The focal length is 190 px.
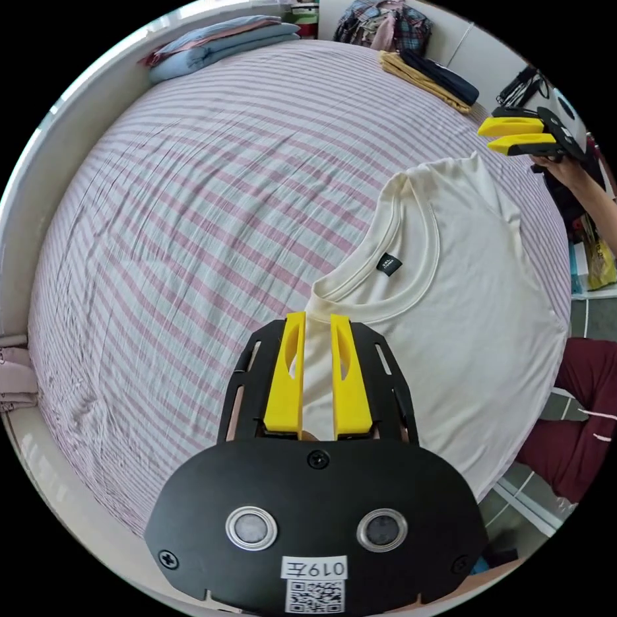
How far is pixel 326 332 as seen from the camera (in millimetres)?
228

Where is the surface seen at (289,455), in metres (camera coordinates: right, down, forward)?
(-0.006, 0.045, 0.046)

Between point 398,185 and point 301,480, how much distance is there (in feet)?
1.055

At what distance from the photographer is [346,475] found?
0.040 m

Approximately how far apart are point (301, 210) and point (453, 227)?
24.3 centimetres

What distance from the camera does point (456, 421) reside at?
22.5cm

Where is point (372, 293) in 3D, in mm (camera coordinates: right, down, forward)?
(81, -20, 228)

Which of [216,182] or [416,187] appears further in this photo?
[216,182]

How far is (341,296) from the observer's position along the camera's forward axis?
0.227m

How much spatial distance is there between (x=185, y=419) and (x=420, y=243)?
1.475 ft

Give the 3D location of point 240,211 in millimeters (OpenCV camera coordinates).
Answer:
(-97, -139, 238)

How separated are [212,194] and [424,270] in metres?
0.334

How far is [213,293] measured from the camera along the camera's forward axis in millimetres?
240

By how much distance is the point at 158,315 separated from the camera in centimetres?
23.4

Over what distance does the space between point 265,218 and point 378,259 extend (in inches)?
6.41

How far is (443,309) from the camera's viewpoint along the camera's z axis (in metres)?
0.229

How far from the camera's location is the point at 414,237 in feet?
0.757

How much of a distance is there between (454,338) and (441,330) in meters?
0.032

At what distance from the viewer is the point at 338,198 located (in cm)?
24.0
